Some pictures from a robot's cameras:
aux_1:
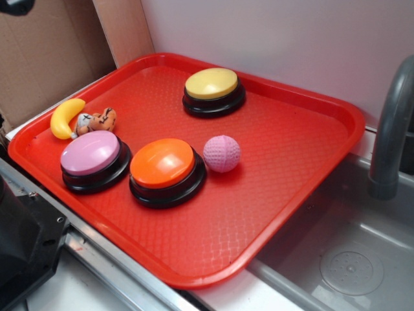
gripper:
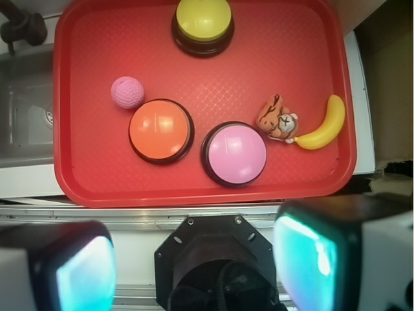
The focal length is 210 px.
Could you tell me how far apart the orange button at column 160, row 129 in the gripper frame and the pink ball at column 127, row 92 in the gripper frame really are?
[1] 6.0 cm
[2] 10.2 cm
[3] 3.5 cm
1
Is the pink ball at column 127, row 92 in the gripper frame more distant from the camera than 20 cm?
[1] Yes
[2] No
1
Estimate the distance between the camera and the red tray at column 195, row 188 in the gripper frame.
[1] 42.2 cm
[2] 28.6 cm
2
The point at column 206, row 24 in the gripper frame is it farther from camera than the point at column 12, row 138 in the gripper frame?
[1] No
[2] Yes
1
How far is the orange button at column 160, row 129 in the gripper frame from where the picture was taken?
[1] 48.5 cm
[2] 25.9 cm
2
